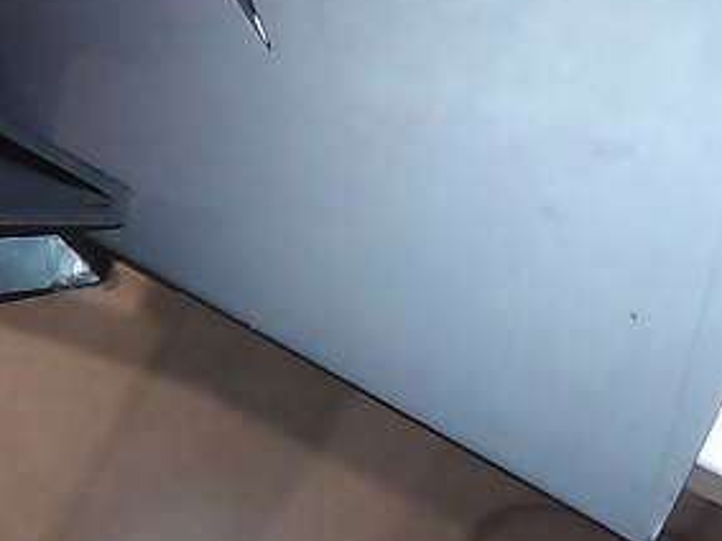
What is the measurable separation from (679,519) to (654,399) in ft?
2.537

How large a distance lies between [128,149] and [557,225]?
0.393 feet

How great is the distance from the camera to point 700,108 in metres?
0.320

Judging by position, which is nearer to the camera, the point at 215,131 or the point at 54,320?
the point at 215,131

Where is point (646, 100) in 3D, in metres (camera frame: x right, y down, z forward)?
(0.077, -0.046, 0.322)

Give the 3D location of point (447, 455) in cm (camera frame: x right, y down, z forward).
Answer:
(7.6, 16.3, 104.8)

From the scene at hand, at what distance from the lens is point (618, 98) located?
32.2cm

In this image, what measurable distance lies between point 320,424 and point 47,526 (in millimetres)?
263

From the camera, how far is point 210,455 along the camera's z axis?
3.470ft

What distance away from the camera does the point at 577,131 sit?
31.9 centimetres

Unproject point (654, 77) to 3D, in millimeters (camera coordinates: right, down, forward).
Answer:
(80, -53, 324)

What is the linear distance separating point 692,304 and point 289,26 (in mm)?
134

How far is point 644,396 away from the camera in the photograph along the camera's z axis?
0.294 meters

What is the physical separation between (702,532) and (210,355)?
451 mm

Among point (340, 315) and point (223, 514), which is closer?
point (340, 315)

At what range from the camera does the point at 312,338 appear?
301 millimetres

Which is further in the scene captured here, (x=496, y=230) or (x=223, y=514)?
(x=223, y=514)

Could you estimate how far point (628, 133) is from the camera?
31.9cm

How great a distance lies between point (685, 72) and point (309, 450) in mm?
774

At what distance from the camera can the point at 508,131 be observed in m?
0.320

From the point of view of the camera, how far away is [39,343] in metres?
1.101
